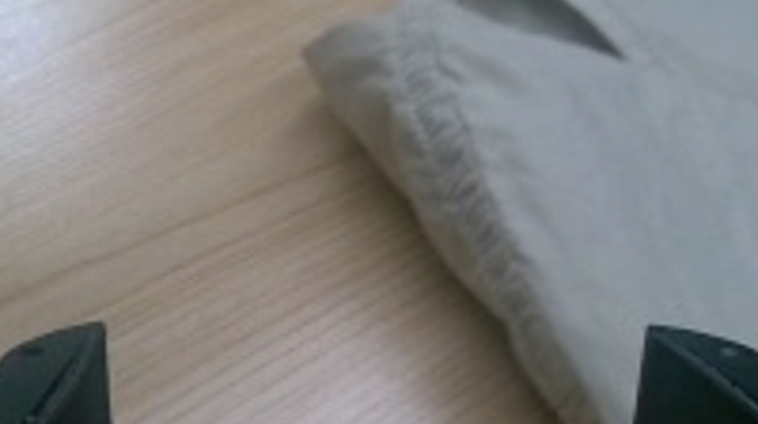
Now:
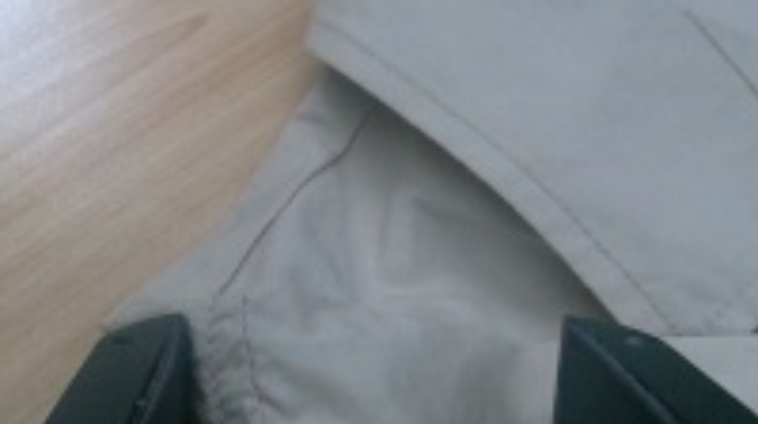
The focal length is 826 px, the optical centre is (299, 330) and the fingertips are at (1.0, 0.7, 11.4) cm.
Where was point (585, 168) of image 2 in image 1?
[649, 5]
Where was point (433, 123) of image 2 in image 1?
out of view
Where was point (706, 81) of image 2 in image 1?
out of view
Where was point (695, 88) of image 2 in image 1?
out of view
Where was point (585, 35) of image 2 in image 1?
out of view
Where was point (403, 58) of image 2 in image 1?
out of view
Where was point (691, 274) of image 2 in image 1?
[726, 84]
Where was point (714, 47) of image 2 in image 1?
out of view
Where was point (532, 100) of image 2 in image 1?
out of view
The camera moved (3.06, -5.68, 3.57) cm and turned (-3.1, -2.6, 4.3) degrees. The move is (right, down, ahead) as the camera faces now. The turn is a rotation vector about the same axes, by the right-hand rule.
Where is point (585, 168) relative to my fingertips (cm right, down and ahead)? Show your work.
In image 1: (649, 5)
Lens distortion: small
Corrected for the turn = (649, 5) rotated by (3.1, 2.6, -4.3) degrees = (675, -83)
Shift in y = -83 - 168 = -251 px
Pixels from centre = -83 - 330 = -413 px
Depth = (focal length × move down - pixels from centre × move ahead) / shift = (826 × (-5.68) - (-413) × 3.57) / (-251) = (-4691.68 - (-1474.41)) / (-251) = -3217.27 / (-251) = 12.8 cm
Right of the camera = (x - centre x) × depth / focal length = (585 - 299) × 12.8 / 826 = 4.4 cm
Down from the camera = (y - centre y) × depth / focal length = (168 - 330) × 12.8 / 826 = -2.5 cm
From the fingertips = (right, down, depth) - fingertips = (4.4, -2.5, 12.8) - (1.0, 0.7, 11.4) = (3.4, -3.2, 1.4) cm
If I closed now, would that point be between the fingertips? no
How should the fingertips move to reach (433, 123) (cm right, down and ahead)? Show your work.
In image 1: out of view, so can't triangulate
Depth by eye ≈ 13.1 cm
Right of the camera = (x - centre x) × depth / focal length = (433 - 299) × 13.1 / 826 = 2.1 cm
Down from the camera = (y - centre y) × depth / focal length = (123 - 330) × 13.1 / 826 = -3.3 cm
From the fingertips = (right, down, depth) - fingertips = (2.1, -3.3, 13.1) - (1.0, 0.7, 11.4) = (1.1, -4.0, 1.7) cm
If I closed now, would that point be between the fingertips? no
